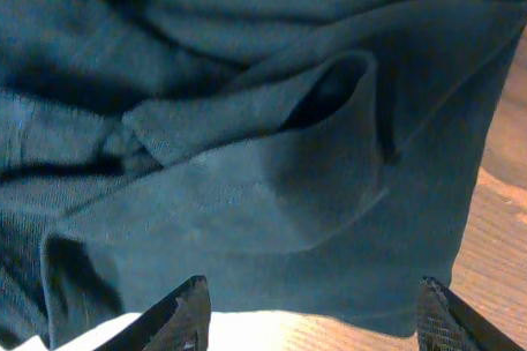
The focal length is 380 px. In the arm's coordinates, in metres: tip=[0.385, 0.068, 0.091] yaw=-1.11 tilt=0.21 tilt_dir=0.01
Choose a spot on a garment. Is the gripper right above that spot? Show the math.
Garment: pixel (220, 117)
Where the gripper would land: (296, 189)
Offset right in the picture ≈ -0.032 m
Offset up in the picture ≈ 0.042 m
Picture right, in the arm's axes = (cos(yaw), sin(yaw)) = (cos(-1.11), sin(-1.11)) = (0.445, -0.896)
Picture up, in the arm's axes = (-sin(yaw), cos(yaw)) = (0.896, 0.445)
Move = offset right × picture right + offset up × picture up = -0.032 × (0.445, -0.896) + 0.042 × (0.896, 0.445) = (0.023, 0.047) m
New position = tip + move = (0.385, 0.068) + (0.023, 0.047) = (0.408, 0.115) m
Length of the move = √(0.023² + 0.047²) = 0.052 m
Lined up (within 0.02 m)? 0.052 ≥ 0.02, so no
